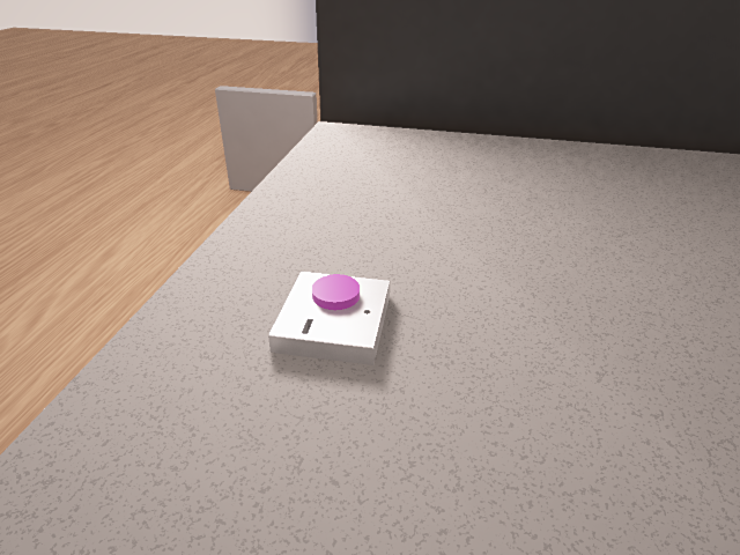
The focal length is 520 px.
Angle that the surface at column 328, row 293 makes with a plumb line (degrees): 90 degrees
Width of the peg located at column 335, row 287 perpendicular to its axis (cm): 4cm
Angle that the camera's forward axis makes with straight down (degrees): 56 degrees
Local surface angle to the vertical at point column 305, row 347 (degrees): 0 degrees
